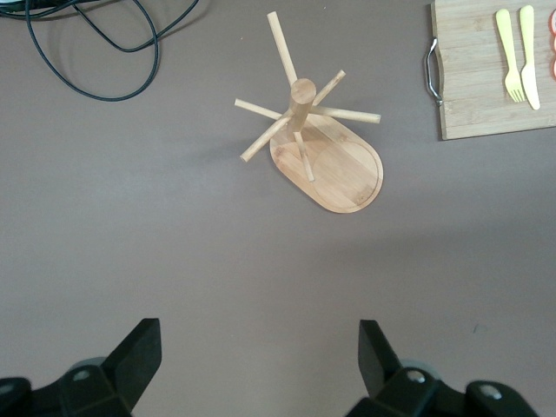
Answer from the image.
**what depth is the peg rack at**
59.8 cm

